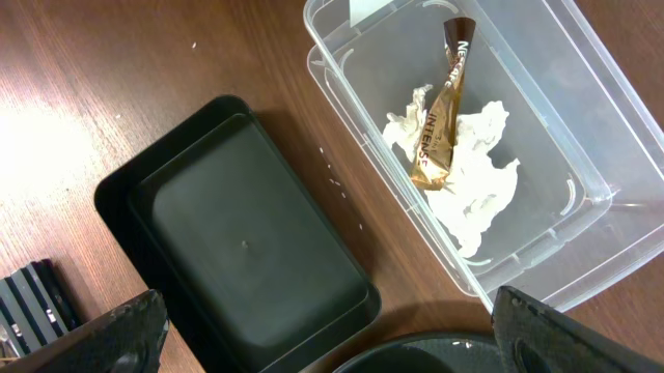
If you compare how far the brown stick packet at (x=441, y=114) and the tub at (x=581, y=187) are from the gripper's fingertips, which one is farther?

The tub.

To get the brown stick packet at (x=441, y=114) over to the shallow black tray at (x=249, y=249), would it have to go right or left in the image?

Left.

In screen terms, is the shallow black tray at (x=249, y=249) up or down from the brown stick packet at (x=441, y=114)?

Down.

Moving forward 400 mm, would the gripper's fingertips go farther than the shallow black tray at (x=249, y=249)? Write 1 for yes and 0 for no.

1

